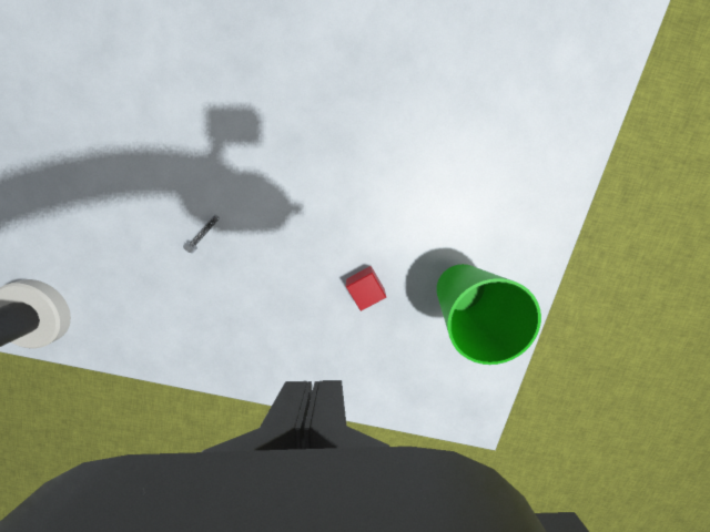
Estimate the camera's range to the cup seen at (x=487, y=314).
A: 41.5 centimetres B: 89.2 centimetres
A
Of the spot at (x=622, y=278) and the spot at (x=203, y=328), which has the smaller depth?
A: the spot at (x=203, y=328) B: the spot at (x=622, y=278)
A
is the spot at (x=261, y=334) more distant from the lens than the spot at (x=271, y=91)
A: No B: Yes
B
